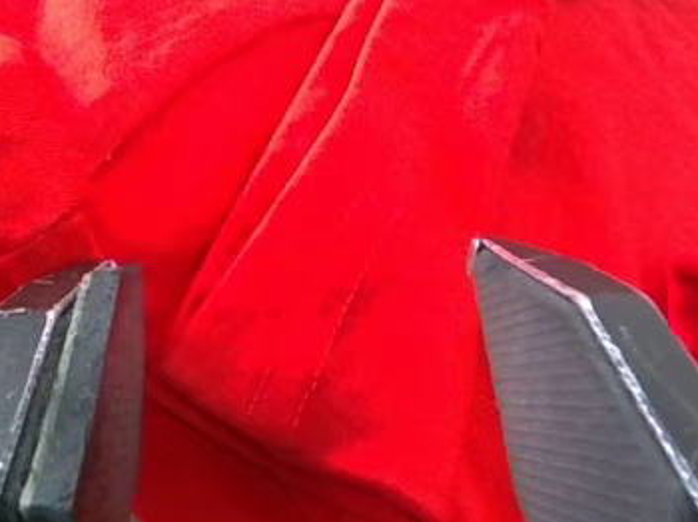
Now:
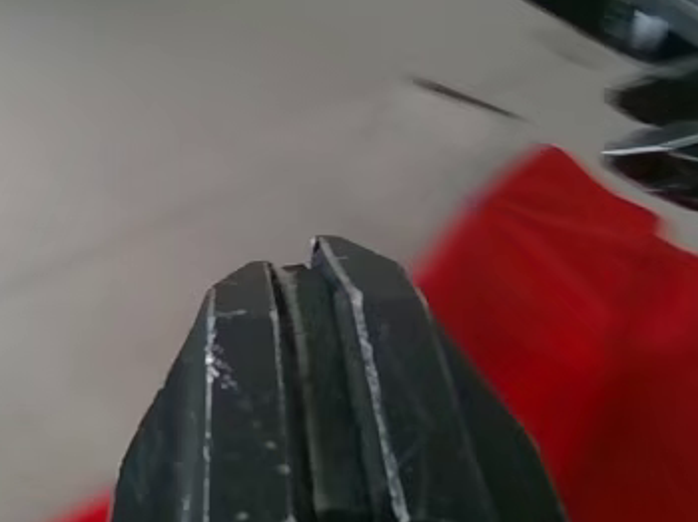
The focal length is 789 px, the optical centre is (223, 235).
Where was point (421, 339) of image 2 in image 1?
on the gripper
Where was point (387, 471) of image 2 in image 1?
on the gripper
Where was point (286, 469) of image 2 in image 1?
on the gripper
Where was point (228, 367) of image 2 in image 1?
on the gripper
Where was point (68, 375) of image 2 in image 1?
out of view
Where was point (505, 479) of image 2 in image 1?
on the gripper
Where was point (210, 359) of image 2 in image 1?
on the gripper
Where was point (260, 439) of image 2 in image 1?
on the gripper
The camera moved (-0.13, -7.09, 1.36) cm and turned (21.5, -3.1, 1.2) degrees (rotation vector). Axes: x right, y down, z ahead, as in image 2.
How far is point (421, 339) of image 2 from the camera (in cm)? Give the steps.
Match in image 1: it moves with the camera, so can't triangulate
Depth by eye ≈ 6.9 cm
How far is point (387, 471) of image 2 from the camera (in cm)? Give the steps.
Match in image 1: it moves with the camera, so can't triangulate
Depth by eye ≈ 5.7 cm
